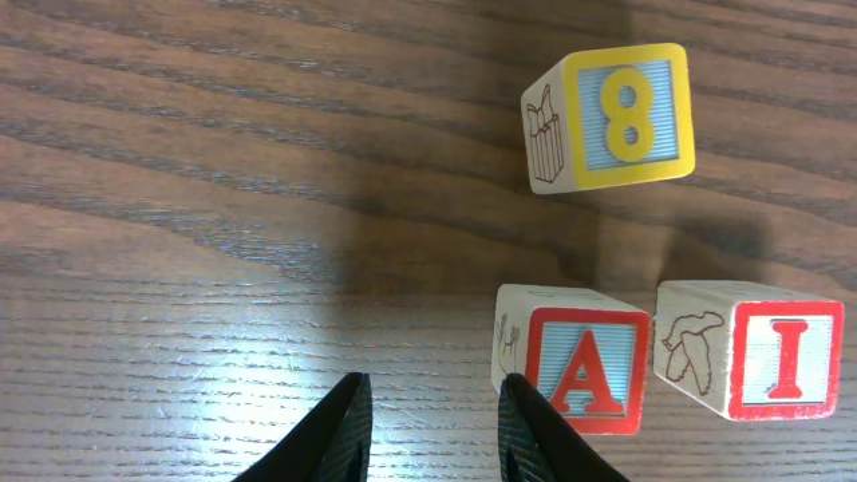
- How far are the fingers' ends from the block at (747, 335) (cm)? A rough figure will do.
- Estimated at 8 centimetres.
